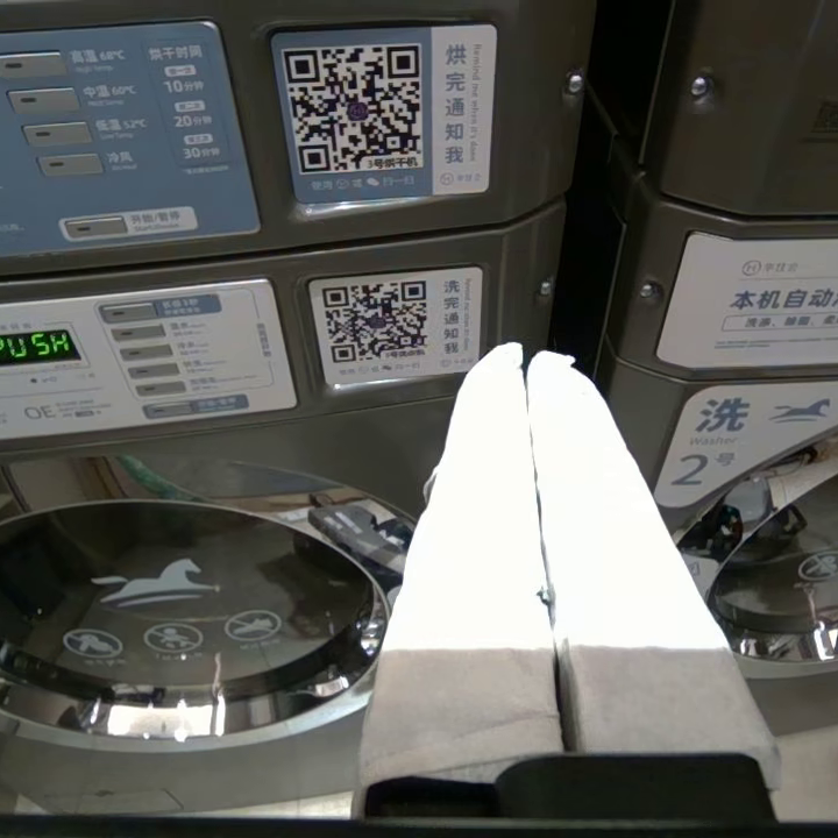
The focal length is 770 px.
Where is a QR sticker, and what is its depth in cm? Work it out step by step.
Location: (353, 83)
Edge pixels: (290, 111), (424, 105)
Size in pixels = √((424 − 290)² + (111 − 105)²) = 134 px
Actual size ≈ 6.3 cm
Depth = focal length × actual size / size in pixels = 770 × 6.3 / 134 = 36.2 cm
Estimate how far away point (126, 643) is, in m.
0.732
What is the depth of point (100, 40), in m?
0.315
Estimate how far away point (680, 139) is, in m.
0.418
